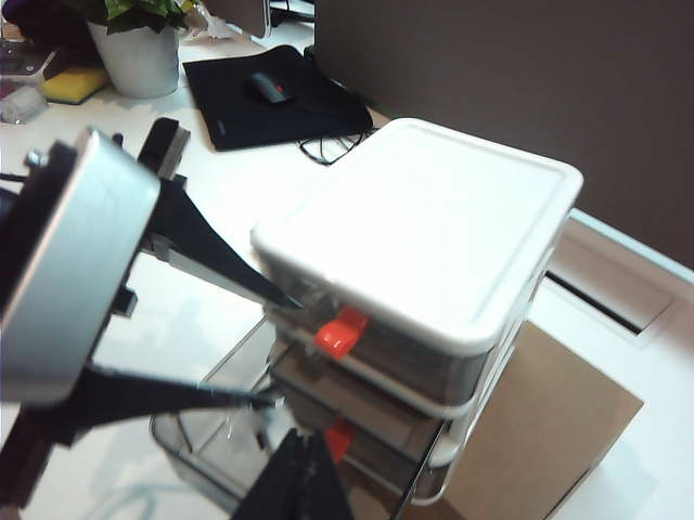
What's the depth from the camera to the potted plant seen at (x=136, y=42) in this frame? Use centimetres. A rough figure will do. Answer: Close to 86 centimetres.
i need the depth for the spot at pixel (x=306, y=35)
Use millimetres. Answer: Estimated at 1279 millimetres.
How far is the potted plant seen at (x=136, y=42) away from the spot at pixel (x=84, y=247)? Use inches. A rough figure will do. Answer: ~35 inches
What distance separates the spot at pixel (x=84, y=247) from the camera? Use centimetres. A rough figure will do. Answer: That's 12 centimetres.
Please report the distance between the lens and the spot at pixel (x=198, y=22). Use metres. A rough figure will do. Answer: About 1.19 metres.
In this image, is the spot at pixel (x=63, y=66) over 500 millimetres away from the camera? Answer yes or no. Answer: Yes.
